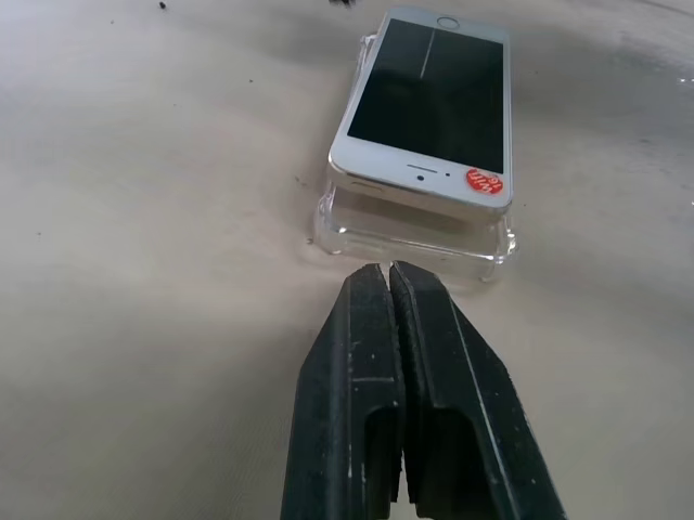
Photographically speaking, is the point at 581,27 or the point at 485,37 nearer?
the point at 485,37

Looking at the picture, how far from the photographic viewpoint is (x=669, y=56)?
21.6 cm

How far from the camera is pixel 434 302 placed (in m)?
0.073

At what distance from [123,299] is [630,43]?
263 millimetres

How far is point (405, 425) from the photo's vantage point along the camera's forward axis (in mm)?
59

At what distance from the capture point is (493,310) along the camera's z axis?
0.379 ft

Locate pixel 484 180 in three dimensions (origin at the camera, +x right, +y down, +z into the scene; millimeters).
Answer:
(38, -23, 119)

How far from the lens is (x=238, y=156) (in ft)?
0.444

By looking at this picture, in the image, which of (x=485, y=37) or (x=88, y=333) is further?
(x=485, y=37)

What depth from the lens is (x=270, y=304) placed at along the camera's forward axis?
0.348 ft

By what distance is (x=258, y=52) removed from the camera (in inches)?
6.68

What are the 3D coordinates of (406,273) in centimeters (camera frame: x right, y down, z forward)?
(1.2, 0.2, 8.4)

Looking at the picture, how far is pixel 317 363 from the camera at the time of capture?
6.6 cm

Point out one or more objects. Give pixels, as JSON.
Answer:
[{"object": "clear plastic phone case", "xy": [412, 232]}]

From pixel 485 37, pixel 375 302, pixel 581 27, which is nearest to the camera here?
pixel 375 302

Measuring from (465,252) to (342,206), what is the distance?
37mm
